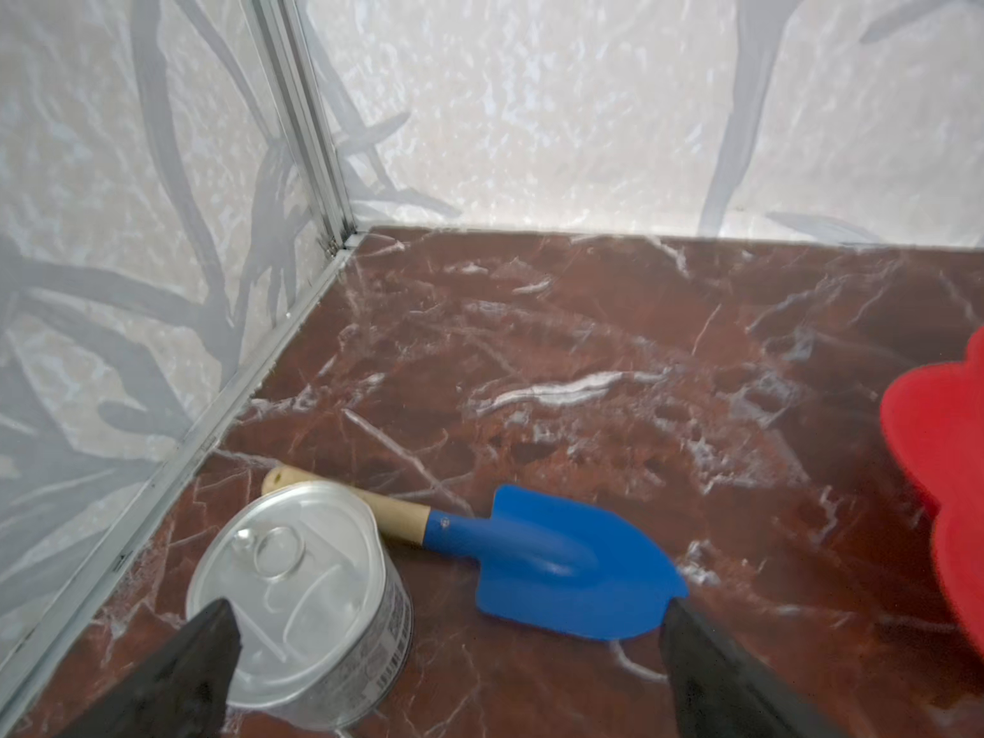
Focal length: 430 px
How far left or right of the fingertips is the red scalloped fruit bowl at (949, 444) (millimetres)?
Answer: About 228 mm to the right, I think.
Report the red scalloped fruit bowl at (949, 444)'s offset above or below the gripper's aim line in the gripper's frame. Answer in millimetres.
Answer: The gripper should go 23 mm down.
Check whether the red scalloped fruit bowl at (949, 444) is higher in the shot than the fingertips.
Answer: Yes.
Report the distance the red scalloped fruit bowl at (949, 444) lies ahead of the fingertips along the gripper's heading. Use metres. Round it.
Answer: Looks like 0.10 m.
